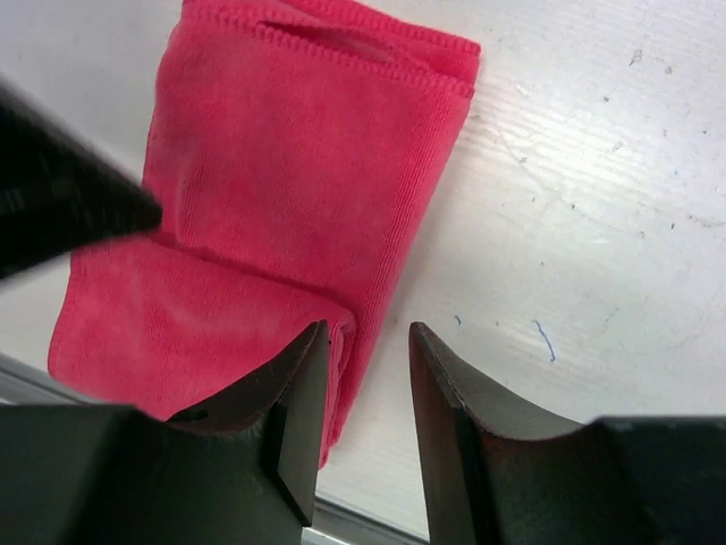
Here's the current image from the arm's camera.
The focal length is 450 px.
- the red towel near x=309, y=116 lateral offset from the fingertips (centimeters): 2.6 to the left
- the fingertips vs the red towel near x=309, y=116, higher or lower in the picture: lower
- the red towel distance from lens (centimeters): 19.5
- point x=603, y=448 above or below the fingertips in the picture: below
